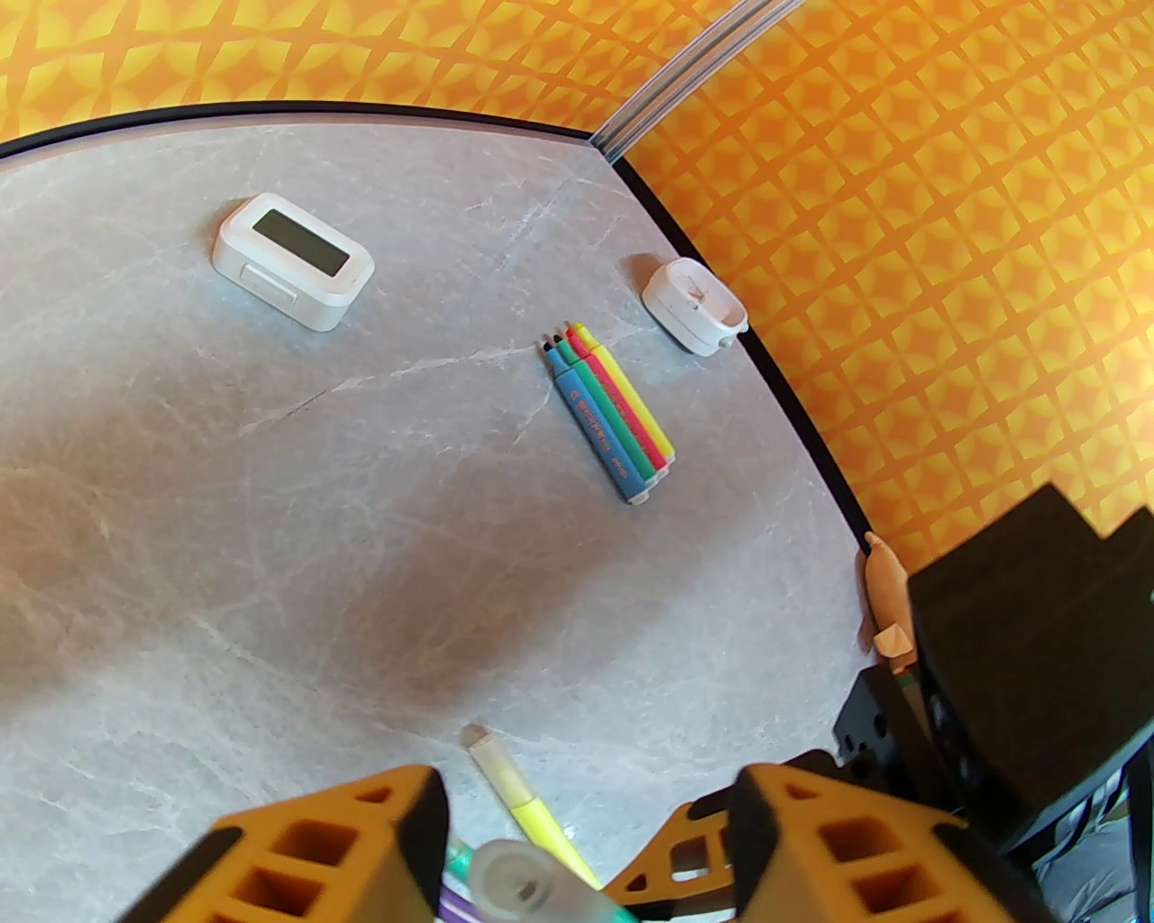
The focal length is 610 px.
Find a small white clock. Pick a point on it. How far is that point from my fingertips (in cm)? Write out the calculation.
Where the fingertips would meet: pixel (543, 764), depth ≈ 9.2 cm
Small white clock: pixel (693, 305), depth ≈ 49.5 cm
Forward = object depth − fingertip depth = 49.5 − 9.2 = 40.3 cm
Right of the fingertips ≈ 10.7 cm
Down from the fingertips ≈ -19.9 cm
Total distance = √(forward² + right² + down²) = √(40.3² + 10.7² + (-19.9)²) = 46.2 cm
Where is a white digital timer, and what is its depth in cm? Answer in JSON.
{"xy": [294, 259], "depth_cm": 27.3}
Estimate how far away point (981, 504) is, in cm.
59.2
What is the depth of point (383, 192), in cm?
37.4
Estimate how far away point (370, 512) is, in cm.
27.6
